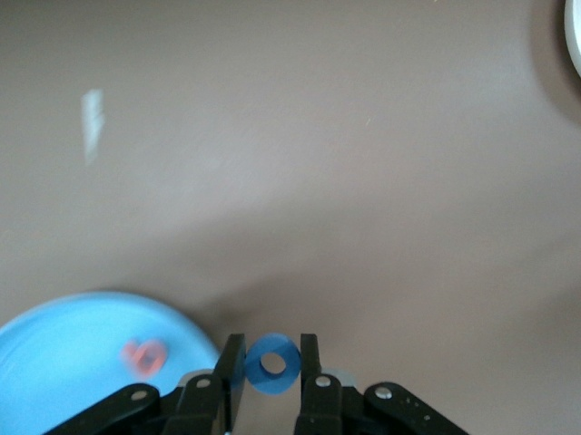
1. At which pixel can you see a blue plate, and how far away, in millimetres?
(64, 363), 274 mm
2. Tell me the distance between the camera and pixel (330, 276).
It's 317 mm away.
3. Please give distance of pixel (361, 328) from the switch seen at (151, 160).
No switch in view, so I can't say.
